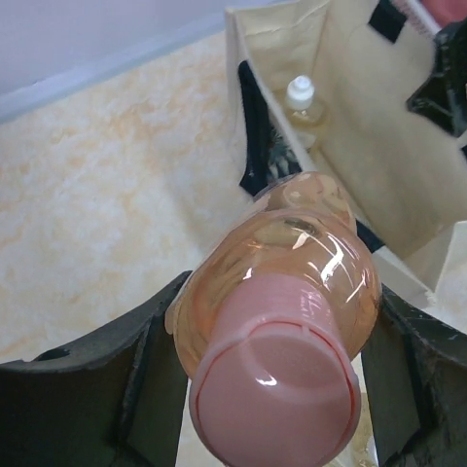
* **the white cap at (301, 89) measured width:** 30 mm
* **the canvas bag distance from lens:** 424 mm
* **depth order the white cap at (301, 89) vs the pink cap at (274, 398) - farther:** The white cap
